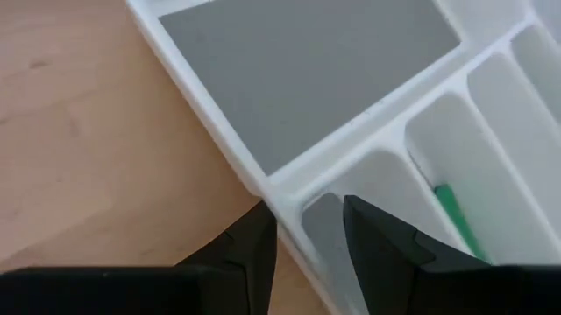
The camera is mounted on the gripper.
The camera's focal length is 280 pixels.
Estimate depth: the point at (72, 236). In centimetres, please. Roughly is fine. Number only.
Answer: 11
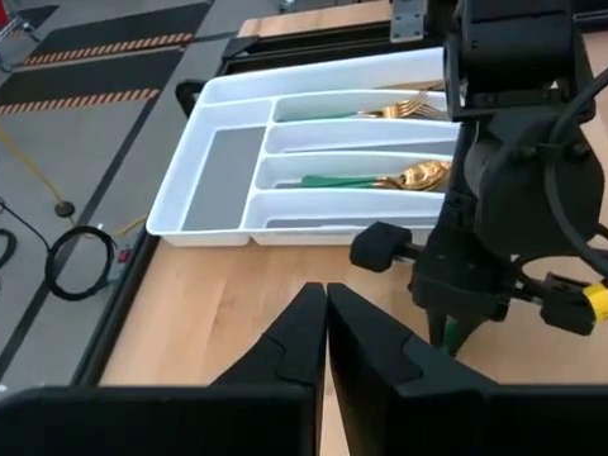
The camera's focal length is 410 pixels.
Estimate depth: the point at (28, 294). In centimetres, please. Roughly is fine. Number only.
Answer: 169
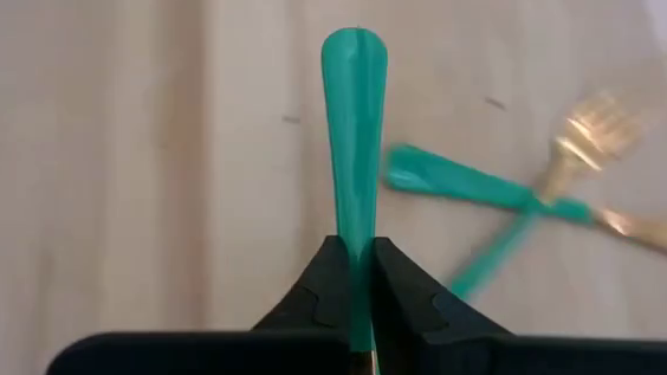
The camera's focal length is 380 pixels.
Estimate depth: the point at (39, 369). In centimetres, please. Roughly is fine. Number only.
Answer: 15
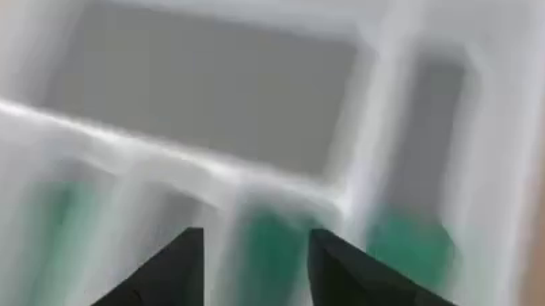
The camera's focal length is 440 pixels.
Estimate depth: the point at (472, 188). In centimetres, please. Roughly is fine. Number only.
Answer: 21
